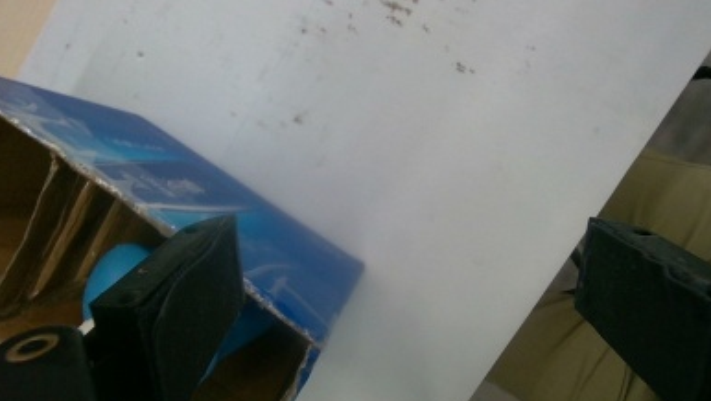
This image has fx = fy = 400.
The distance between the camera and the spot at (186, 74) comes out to 35.9 centimeters.
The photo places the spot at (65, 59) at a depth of 37.1 centimeters.
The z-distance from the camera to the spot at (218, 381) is 26.7 centimeters.
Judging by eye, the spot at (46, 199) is 20.3 centimeters from the camera.
